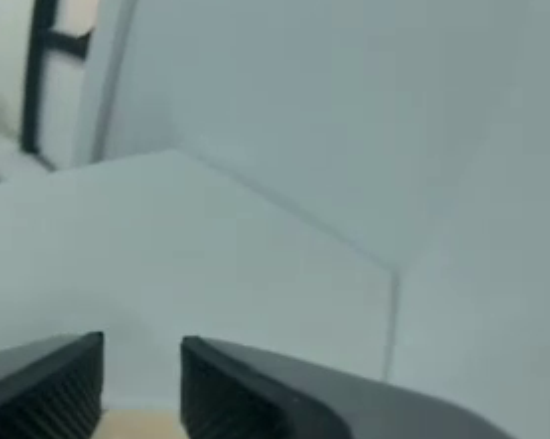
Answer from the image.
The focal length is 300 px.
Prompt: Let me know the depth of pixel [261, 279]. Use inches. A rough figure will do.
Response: 19 in

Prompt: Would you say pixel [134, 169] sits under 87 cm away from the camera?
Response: Yes

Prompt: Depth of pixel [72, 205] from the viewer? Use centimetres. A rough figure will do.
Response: 39 cm

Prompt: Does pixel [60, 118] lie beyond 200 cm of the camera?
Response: No

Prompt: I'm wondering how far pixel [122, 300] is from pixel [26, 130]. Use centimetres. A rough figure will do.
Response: 183 cm

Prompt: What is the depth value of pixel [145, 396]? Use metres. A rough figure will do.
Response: 0.25 m

